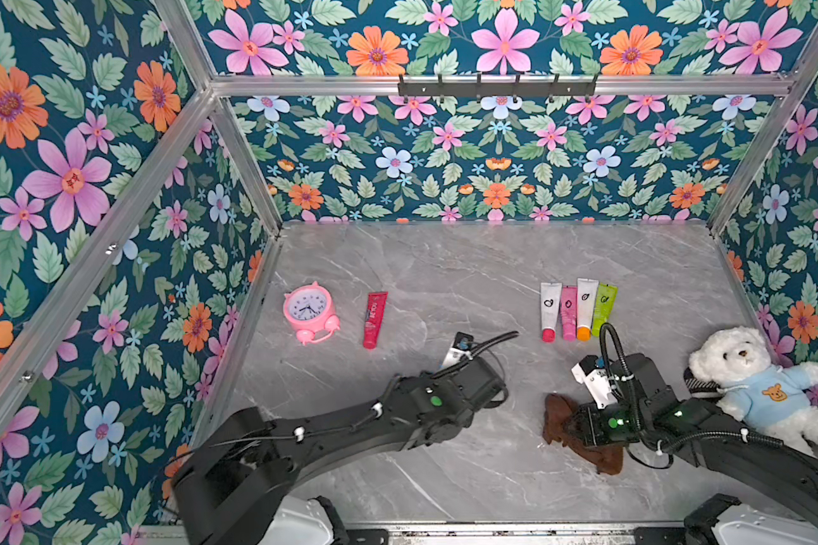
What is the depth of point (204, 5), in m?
0.841
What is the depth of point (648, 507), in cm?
79.9
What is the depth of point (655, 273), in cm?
112.6
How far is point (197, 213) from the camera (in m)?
0.951
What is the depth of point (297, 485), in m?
0.450
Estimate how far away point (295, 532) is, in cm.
55.6
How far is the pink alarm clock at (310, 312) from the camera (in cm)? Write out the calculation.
Edge pixels: (297, 286), (324, 339)
True span: about 13.7 cm
Span in the image = sqrt((324 - 297)^2 + (339 - 286)^2) = 59 px
Focal length: about 460 px
Depth = focal length * true span / span in the image = 460 * 13.7 / 59 = 106.8 cm
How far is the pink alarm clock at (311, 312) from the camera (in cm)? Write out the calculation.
Edge pixels: (288, 323), (334, 301)
True span: about 10.7 cm
Span in the image = sqrt((334 - 288)^2 + (323 - 301)^2) = 51 px
Depth = focal length * true span / span in the image = 460 * 10.7 / 51 = 96.5 cm
